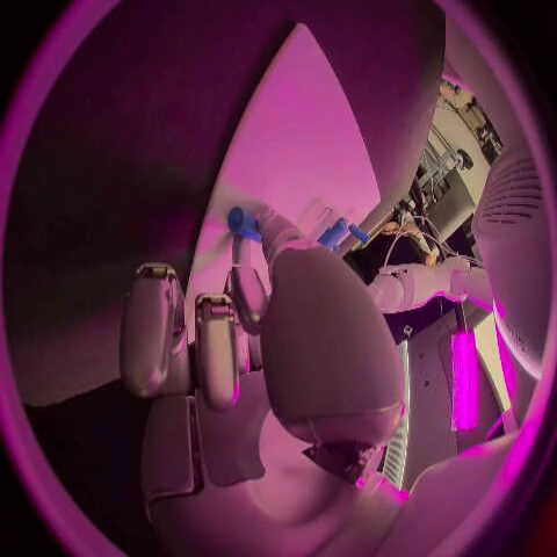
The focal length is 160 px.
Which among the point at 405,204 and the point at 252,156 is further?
the point at 405,204

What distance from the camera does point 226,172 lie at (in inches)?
3.10

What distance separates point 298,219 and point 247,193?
8.1 centimetres

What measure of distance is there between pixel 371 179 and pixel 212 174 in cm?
22.7

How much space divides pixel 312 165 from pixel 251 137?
60 millimetres

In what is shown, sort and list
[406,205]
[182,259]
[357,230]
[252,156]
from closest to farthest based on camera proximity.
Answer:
[252,156] < [182,259] < [357,230] < [406,205]

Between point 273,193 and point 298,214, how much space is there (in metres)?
0.05

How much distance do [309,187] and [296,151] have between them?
4.3 cm

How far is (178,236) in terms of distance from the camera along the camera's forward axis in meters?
0.10

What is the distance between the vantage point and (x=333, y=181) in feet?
0.47

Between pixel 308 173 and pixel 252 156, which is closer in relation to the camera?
pixel 252 156

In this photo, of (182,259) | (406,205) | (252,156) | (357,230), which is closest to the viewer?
(252,156)

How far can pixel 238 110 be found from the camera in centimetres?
5.8

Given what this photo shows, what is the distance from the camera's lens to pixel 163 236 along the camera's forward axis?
8.7cm

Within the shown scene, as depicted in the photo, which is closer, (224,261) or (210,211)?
(210,211)

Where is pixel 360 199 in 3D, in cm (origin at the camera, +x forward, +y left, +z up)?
(22.6, -14.3, 10.7)

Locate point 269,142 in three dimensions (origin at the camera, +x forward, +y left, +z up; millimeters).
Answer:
(77, 3, 64)

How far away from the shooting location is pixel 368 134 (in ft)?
0.36

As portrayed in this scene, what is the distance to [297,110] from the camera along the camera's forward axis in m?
0.07

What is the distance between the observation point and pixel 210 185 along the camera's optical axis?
0.08 m

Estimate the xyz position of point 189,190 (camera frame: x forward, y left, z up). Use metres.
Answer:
(0.078, 0.050, 0.041)

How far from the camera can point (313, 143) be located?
3.66 inches

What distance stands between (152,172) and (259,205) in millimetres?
76
